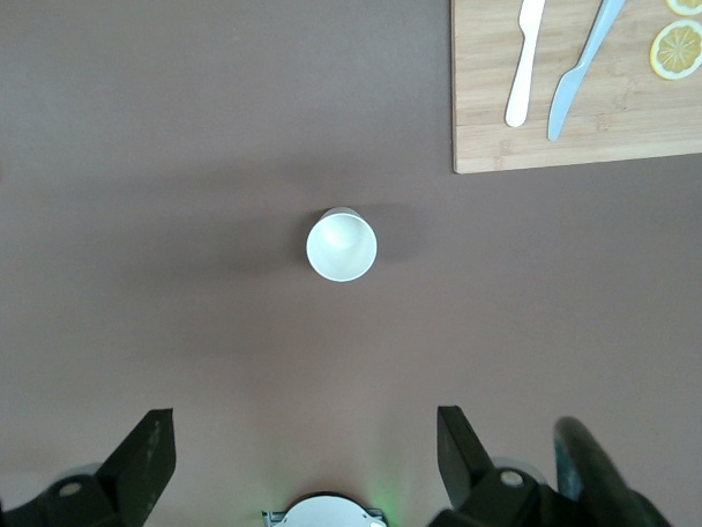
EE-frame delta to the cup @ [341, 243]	Right: 2.2 cm, up: 2.4 cm and forward: 40.3 cm.
